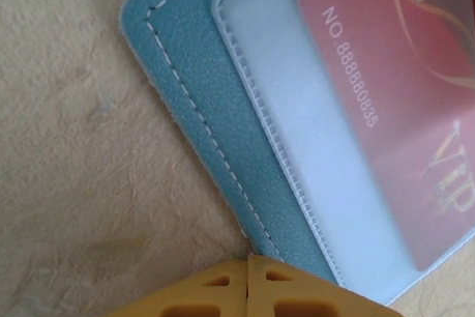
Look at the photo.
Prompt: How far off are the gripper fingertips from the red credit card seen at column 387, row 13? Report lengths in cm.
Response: 6.5 centimetres

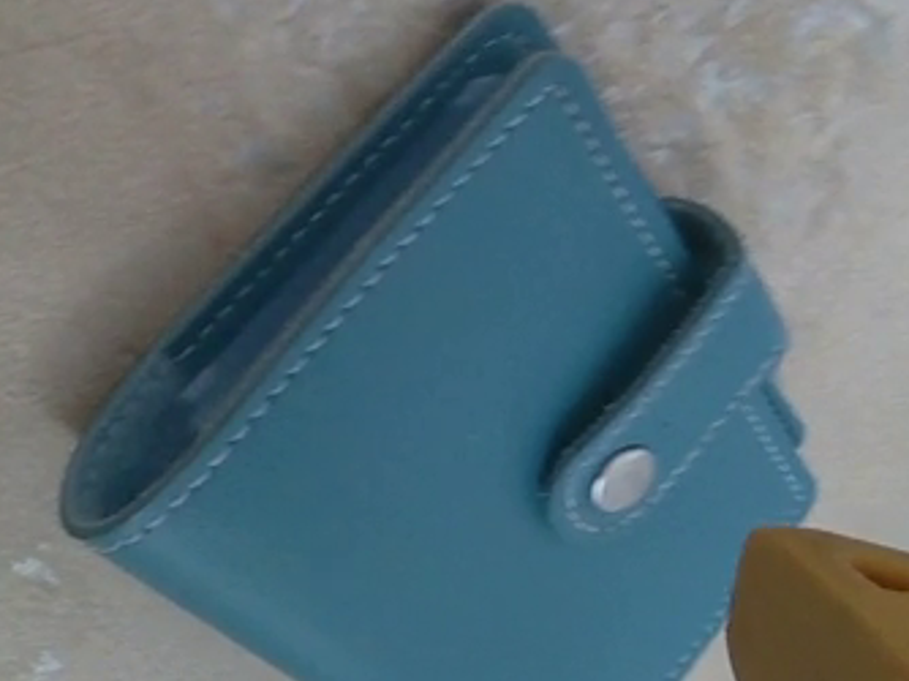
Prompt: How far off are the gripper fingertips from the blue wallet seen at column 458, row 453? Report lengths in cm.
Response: 3.8 centimetres

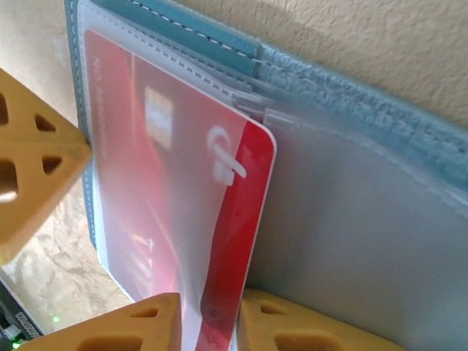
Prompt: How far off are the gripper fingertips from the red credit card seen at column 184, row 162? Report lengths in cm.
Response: 3.7 centimetres

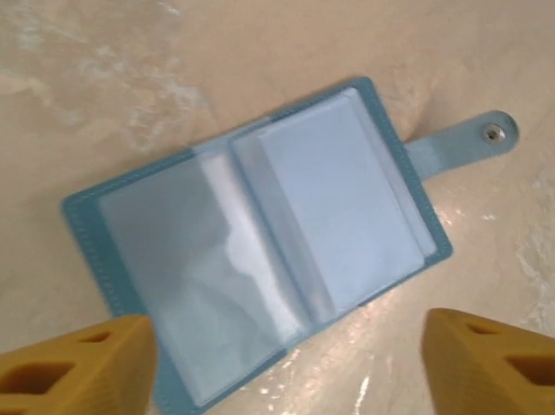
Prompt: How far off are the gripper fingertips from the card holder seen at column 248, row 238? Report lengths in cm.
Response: 10.0 centimetres

